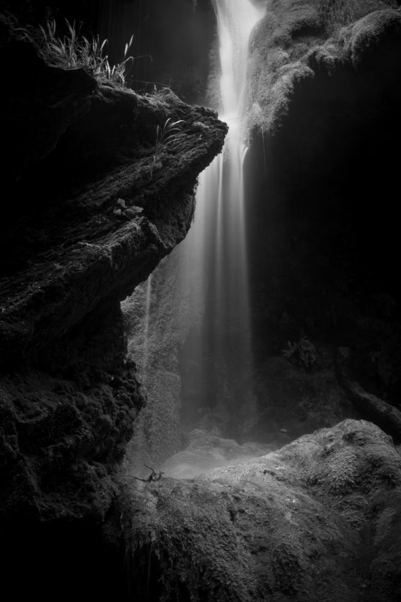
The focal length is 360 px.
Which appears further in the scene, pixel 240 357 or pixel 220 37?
pixel 220 37

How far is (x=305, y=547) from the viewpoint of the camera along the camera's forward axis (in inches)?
108

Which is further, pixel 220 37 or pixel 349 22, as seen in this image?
pixel 220 37

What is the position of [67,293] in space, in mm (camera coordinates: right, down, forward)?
(-977, -50, 2638)

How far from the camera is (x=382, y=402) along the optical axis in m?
7.04

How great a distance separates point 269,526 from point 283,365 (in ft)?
17.4

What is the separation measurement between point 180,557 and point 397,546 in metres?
1.73

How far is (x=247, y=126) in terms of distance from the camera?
25.7 ft

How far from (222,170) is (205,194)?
0.65 meters

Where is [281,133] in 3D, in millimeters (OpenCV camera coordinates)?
(1623, -3320, 7253)

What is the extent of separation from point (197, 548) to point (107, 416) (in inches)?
47.9

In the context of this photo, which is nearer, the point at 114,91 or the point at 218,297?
the point at 114,91

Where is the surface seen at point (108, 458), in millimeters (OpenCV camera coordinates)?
(-822, 1400, 3121)

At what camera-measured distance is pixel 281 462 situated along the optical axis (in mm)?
4082

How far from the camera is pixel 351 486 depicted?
3.47m

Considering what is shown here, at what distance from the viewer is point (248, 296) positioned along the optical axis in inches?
337

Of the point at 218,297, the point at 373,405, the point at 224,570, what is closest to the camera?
the point at 224,570

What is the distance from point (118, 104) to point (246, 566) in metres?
4.05

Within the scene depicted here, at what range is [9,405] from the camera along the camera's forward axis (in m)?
2.19

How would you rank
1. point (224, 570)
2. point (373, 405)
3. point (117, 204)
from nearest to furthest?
point (224, 570) < point (117, 204) < point (373, 405)

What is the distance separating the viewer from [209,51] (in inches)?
408

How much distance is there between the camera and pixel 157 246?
344 cm

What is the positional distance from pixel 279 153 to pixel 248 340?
4066 millimetres
